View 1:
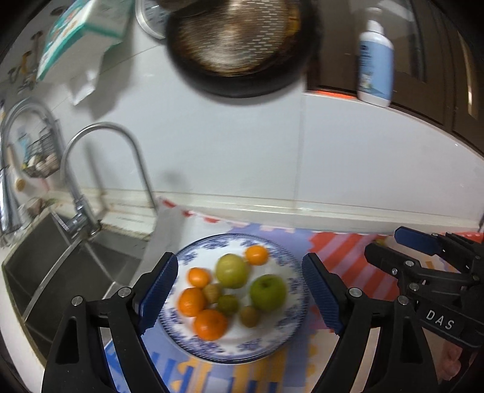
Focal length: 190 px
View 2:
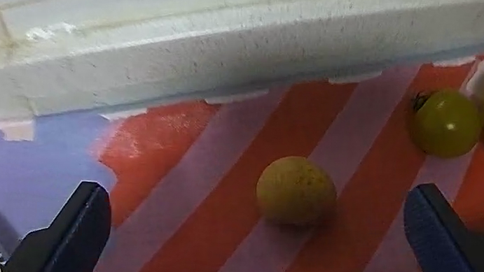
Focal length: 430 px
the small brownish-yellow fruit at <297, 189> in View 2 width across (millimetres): 29
